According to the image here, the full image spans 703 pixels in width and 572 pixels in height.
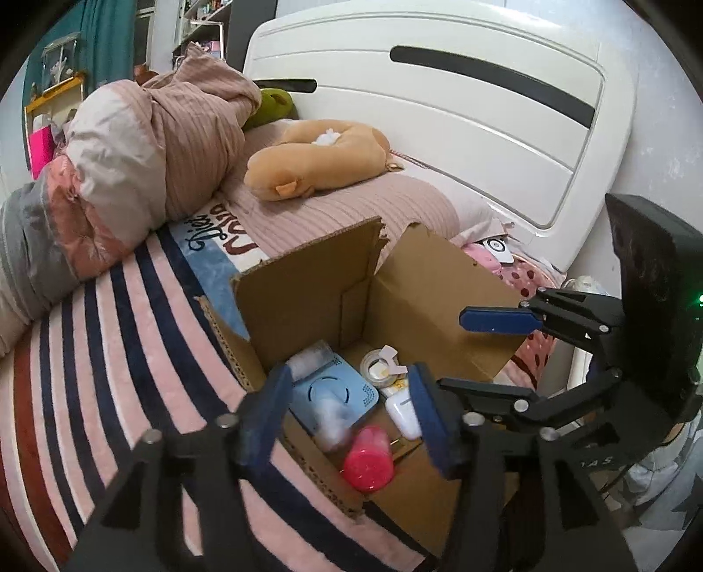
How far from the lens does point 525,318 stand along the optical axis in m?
0.152

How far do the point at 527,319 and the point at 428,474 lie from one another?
0.395 feet

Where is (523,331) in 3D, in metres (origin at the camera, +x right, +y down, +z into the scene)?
(0.118, 0.023, 0.156)

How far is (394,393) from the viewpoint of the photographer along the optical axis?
10.77 inches

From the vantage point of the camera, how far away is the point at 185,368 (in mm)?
286

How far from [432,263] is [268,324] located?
0.494 feet

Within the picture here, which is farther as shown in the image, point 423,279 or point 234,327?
point 234,327

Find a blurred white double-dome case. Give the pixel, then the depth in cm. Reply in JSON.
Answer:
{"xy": [332, 416], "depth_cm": 24.1}

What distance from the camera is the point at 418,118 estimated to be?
0.554 m

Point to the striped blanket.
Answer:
(110,352)

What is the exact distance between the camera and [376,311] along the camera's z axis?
285 millimetres

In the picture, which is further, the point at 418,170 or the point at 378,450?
the point at 418,170

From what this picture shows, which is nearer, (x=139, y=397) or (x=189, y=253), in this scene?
(x=139, y=397)

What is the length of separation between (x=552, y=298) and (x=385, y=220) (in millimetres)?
270

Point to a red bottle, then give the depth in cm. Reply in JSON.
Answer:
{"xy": [369, 458], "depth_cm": 15.0}

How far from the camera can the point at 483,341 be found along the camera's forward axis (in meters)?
0.204

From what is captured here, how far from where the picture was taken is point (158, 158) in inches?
12.99

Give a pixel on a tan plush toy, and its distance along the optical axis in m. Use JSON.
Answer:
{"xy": [317, 159], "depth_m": 0.414}

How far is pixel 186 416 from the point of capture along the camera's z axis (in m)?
0.244

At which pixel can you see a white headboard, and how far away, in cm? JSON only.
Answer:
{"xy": [462, 110], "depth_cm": 47.2}

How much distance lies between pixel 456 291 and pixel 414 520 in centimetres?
17.9

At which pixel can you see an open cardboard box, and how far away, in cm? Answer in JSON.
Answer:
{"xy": [422, 282], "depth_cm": 23.7}

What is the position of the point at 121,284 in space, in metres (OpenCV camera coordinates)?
(-0.426, -0.025, 0.363)
